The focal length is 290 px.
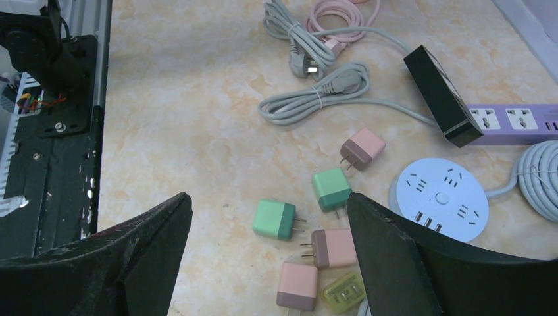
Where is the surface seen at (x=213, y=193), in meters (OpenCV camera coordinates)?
(-0.087, 0.045, 0.375)

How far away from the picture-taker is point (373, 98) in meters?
0.436

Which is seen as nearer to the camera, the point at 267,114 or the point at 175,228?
the point at 175,228

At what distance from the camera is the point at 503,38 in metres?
0.486

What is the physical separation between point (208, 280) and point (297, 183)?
16.1 cm

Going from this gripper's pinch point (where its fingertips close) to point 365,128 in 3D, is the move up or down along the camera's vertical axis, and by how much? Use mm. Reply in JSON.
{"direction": "up", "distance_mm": 63}

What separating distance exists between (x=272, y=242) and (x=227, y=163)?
0.405ft

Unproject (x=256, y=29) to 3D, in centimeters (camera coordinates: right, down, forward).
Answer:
(-4.1, -23.1, 50.2)

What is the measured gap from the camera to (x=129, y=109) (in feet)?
1.427

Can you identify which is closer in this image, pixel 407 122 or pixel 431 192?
pixel 431 192

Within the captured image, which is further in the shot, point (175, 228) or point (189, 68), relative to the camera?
point (189, 68)

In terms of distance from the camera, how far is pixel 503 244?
1.124 feet

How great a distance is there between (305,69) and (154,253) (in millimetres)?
387

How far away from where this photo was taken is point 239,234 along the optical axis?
1.155 ft

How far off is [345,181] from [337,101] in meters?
0.131

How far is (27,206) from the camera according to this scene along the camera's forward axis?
36.5 cm

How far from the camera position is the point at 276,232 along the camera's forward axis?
32.7cm

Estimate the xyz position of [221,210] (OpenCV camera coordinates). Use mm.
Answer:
(-74, 65, 365)

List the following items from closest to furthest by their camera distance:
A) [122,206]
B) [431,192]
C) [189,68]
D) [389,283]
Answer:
[389,283]
[431,192]
[122,206]
[189,68]

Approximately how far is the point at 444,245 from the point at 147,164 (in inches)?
15.37

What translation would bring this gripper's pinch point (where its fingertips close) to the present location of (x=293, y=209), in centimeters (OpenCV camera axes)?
(2.0, 3.8, 18.8)

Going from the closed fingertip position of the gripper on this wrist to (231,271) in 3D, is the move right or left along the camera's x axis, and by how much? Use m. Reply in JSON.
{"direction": "left", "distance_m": 0.052}

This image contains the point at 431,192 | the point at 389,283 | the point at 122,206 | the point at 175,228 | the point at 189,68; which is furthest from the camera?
the point at 189,68

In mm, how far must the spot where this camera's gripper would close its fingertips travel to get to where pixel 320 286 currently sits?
222

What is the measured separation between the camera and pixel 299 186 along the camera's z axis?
37.7 cm

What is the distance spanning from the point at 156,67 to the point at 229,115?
0.531 feet

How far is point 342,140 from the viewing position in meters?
0.406
